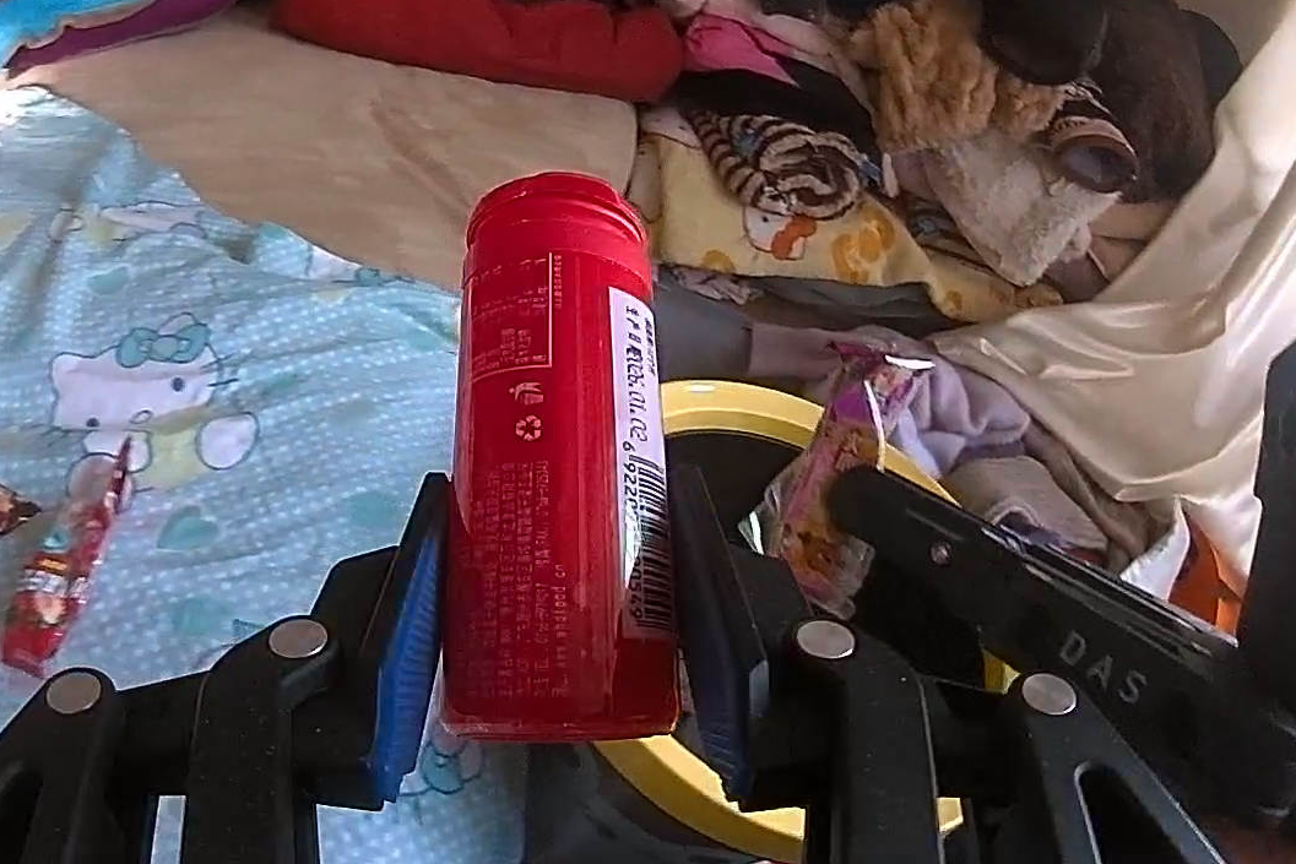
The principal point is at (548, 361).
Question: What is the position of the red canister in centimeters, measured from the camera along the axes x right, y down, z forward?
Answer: [0.0, 3.6, 9.7]

